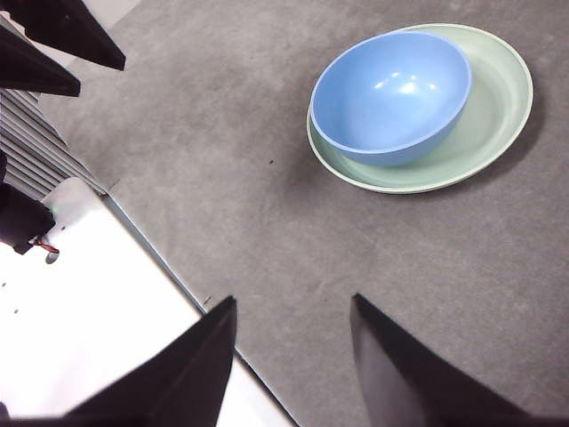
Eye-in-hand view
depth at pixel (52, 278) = 45.3 centimetres
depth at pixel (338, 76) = 38.9 centimetres
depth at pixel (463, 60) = 32.9 centimetres
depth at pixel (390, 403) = 8.7 centimetres
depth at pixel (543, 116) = 34.7 centimetres
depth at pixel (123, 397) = 7.2 centimetres
